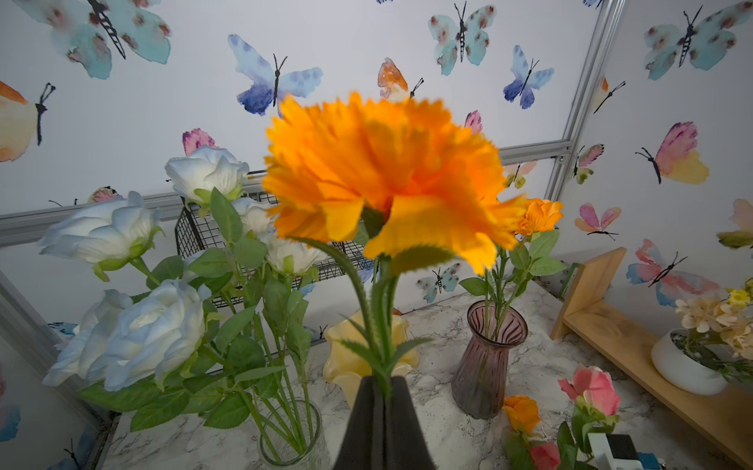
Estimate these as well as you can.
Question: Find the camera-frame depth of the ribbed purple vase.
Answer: 47.8 cm

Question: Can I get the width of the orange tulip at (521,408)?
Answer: 6.1 cm

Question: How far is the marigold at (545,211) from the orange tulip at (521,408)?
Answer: 34.6 cm

